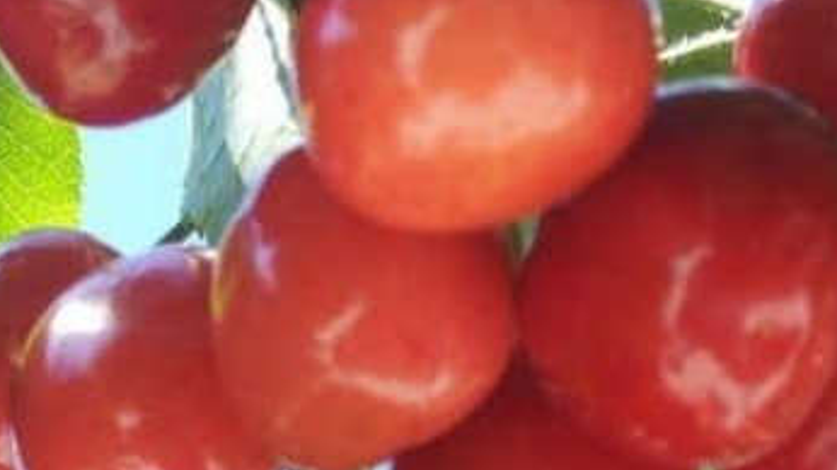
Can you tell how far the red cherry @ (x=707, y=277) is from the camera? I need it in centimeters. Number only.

20

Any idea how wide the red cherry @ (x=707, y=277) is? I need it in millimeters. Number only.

23

